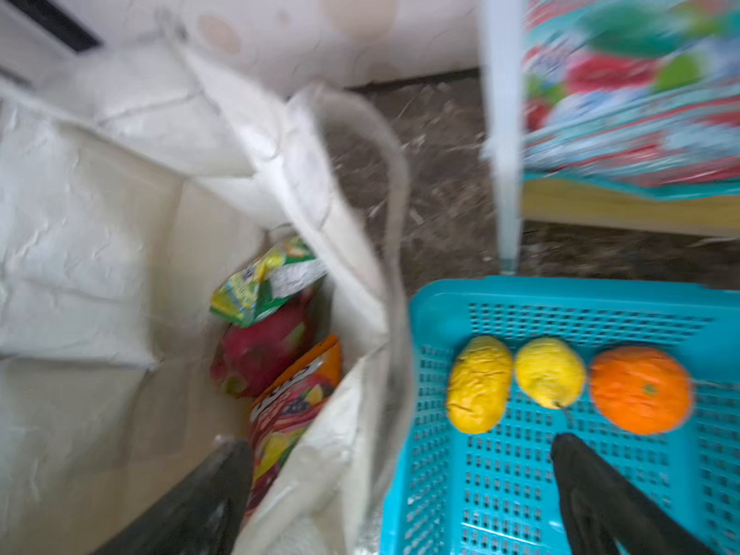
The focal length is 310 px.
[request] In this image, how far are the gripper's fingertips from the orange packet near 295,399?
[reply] 21.5 cm
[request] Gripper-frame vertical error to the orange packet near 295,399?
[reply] Down by 13.2 cm
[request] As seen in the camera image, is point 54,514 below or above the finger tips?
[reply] Below
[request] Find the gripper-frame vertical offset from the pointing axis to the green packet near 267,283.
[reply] Down by 5.3 cm
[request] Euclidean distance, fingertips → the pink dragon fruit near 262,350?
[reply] 25.7 cm
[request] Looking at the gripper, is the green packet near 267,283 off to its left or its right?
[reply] Left
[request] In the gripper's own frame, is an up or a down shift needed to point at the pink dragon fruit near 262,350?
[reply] Down
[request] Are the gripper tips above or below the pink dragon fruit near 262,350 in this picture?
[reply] Below
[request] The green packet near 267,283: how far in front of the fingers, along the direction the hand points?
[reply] 20.1 cm
